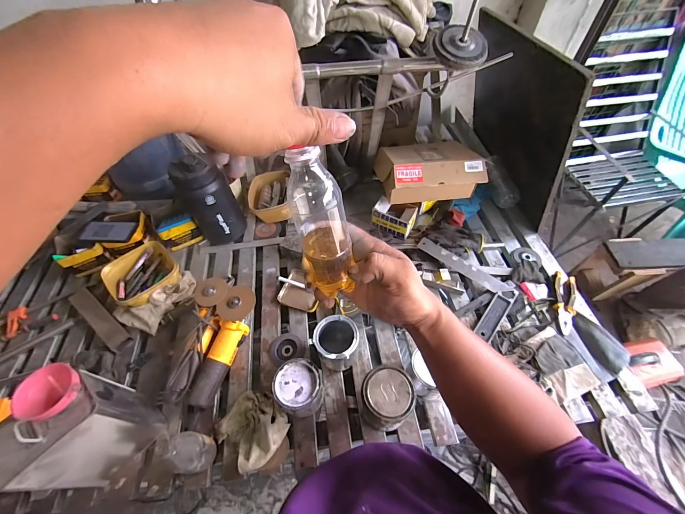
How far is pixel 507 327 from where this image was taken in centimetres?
76.9

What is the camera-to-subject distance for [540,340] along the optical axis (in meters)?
0.725

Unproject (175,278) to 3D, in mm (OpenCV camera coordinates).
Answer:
(-469, 61, 840)

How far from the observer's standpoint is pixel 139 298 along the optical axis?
31.21 inches

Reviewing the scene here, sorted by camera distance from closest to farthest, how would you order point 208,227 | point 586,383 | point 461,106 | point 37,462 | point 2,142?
point 2,142 < point 37,462 < point 586,383 < point 208,227 < point 461,106

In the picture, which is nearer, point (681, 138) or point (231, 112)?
point (231, 112)

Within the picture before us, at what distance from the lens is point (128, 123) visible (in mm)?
119

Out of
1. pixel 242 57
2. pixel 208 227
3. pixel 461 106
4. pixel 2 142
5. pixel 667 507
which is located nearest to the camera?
pixel 2 142

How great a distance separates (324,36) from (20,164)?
1.010 metres

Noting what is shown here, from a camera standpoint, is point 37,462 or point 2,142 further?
point 37,462

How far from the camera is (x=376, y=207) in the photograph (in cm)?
94.5

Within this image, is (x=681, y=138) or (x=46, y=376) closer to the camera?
(x=46, y=376)

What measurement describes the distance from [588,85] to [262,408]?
0.957 meters

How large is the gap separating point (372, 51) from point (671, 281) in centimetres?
138.8

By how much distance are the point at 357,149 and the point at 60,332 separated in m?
1.053

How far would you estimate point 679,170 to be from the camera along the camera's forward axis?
1.355 meters

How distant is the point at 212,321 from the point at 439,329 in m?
0.611

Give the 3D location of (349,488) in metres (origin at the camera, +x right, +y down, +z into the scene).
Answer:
(0.008, 0.290, 0.373)

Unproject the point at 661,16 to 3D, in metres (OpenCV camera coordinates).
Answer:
(1.328, -0.999, 1.240)

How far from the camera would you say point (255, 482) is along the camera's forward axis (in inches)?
50.97

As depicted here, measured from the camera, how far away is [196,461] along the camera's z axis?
56.4 cm

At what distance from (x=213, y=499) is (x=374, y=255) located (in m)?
1.538

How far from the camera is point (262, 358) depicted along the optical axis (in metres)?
0.769
